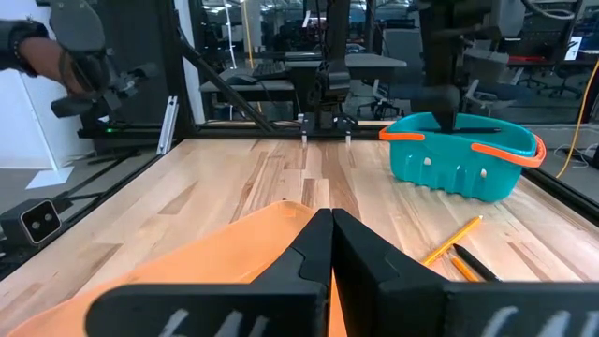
[request] In the tool frame, what's the up-or-down component of the offset to the dark pen from the tool axis?
[reply] 16.3 cm down
[request] What distance is the dark pen from the camera at?
[reply] about 32.9 cm
[request] How long is a straight line from the fingertips to the orange pencil seen at (474, 221)?
[reply] about 38.1 cm
